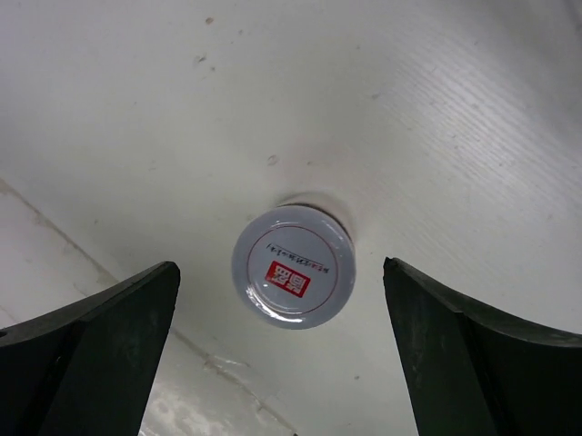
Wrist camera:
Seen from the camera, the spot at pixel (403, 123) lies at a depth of twenty-five centimetres.
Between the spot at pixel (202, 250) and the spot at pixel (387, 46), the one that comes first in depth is the spot at pixel (387, 46).
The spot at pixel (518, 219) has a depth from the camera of twenty-four centimetres.
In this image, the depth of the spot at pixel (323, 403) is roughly twenty-eight centimetres.
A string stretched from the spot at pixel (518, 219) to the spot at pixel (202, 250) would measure twenty-three centimetres.
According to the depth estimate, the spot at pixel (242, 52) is twenty-five centimetres from the camera.
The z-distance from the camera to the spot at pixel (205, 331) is twenty-nine centimetres.
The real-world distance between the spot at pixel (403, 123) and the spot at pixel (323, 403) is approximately twenty-two centimetres.
